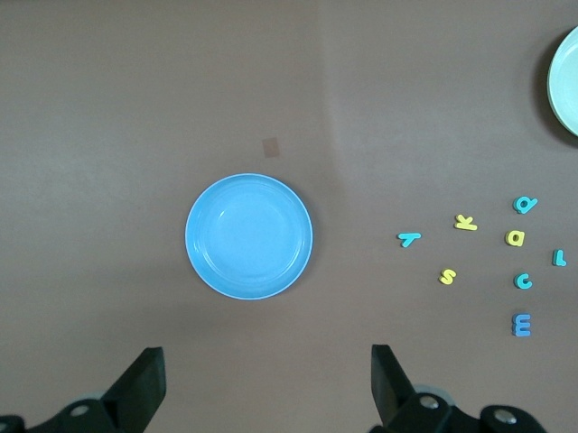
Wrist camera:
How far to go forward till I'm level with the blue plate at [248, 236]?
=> Approximately 40.1 centimeters.
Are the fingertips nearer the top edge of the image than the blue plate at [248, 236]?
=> Nope.
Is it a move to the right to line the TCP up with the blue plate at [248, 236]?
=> Nope.
